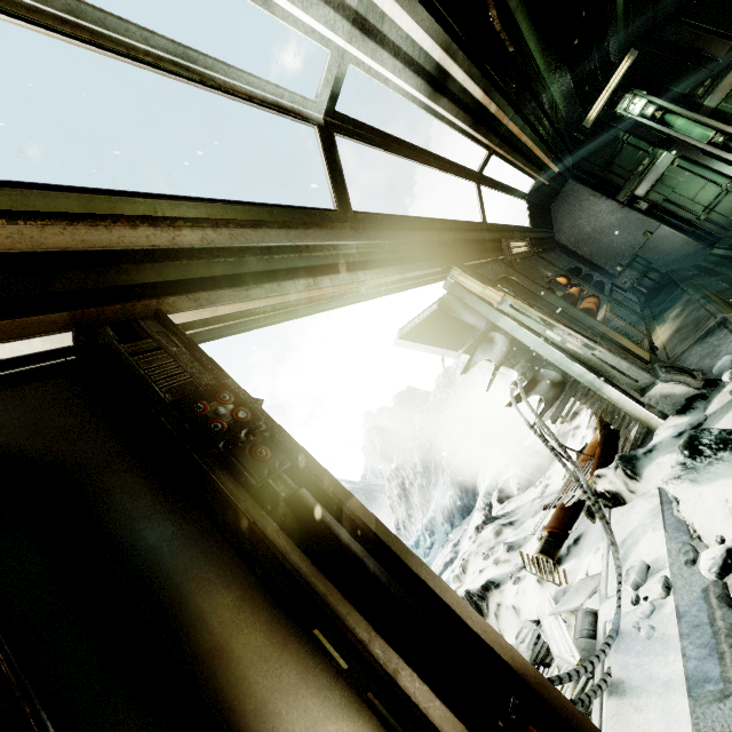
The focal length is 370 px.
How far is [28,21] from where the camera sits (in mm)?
1332

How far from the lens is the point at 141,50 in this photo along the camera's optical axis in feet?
5.41

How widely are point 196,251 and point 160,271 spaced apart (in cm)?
22

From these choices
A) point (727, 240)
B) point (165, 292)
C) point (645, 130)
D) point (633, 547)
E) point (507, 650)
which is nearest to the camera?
point (507, 650)

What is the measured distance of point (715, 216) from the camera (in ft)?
30.3

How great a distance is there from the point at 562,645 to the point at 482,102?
17.2ft

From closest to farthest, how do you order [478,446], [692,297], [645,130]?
[692,297] < [645,130] < [478,446]

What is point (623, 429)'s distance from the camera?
397 cm

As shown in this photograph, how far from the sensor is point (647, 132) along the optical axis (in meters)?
9.45

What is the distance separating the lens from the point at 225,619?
938mm

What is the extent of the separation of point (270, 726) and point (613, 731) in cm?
206

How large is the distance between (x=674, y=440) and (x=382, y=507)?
47.9 meters

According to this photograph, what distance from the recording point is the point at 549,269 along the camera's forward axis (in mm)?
7609

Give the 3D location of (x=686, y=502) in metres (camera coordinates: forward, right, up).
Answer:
(2.40, 2.10, -0.90)

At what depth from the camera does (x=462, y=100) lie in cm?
388

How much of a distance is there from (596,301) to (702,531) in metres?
5.85

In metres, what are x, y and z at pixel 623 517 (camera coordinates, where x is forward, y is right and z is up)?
(3.15, 2.22, -1.30)

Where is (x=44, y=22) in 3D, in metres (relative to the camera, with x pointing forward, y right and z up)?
(1.37, -1.21, 1.29)

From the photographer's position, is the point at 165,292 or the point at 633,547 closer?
the point at 165,292

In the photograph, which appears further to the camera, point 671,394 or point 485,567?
point 485,567

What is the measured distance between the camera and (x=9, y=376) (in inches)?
46.9

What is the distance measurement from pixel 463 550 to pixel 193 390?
1371 centimetres
